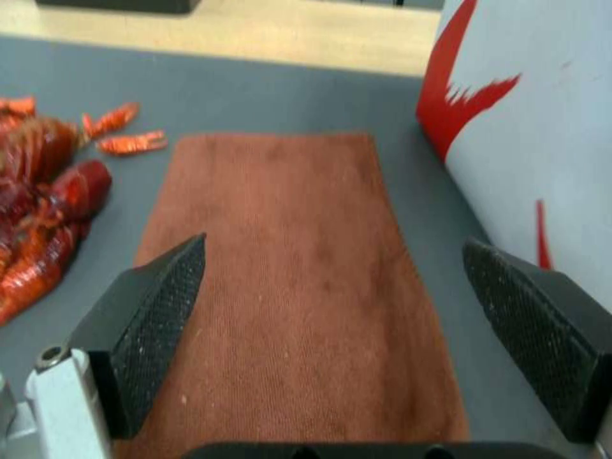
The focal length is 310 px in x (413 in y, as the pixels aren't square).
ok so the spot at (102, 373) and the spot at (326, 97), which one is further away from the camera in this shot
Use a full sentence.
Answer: When the spot at (102, 373) and the spot at (326, 97) are compared by camera distance, the farther is the spot at (326, 97).
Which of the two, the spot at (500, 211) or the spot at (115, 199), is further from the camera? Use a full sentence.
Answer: Between the spot at (115, 199) and the spot at (500, 211), the one that lies farther from the camera is the spot at (115, 199).
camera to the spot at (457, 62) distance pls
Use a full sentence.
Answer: Relative to the camera, the spot at (457, 62) sits at a depth of 21.9 centimeters.
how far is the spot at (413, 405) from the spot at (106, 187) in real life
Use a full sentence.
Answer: The vector from the spot at (106, 187) to the spot at (413, 405) has a length of 21.2 centimeters.
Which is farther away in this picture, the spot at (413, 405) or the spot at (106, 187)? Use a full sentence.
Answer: Ranking the spot at (413, 405) and the spot at (106, 187) by depth, the farther comes out as the spot at (106, 187).
